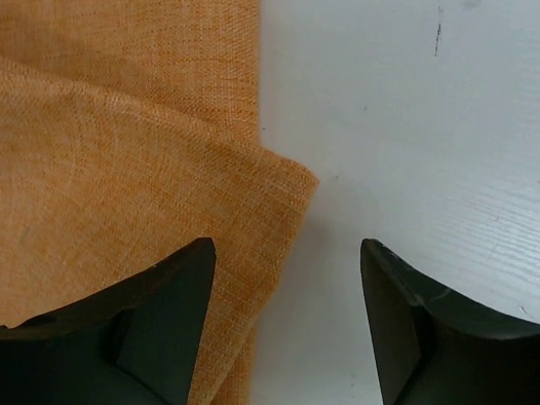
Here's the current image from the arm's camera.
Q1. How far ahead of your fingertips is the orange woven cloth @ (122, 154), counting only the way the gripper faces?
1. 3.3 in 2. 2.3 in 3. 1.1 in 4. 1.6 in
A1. 2

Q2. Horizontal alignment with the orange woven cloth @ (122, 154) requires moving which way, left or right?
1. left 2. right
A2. 1

